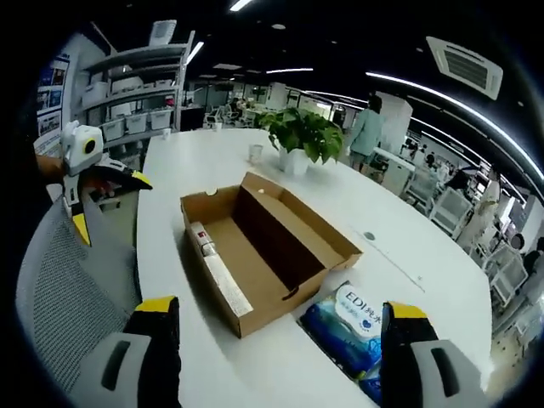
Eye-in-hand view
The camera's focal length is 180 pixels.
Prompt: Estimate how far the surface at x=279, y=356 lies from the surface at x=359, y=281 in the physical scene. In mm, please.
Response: 240 millimetres

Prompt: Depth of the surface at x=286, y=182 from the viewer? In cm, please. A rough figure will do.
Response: 71 centimetres

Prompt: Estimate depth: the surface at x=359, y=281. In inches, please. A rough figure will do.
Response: 14 inches

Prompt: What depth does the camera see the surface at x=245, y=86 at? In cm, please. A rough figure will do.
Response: 520 centimetres

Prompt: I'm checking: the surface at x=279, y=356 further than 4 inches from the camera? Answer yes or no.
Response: yes

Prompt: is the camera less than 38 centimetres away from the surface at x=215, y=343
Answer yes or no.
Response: yes

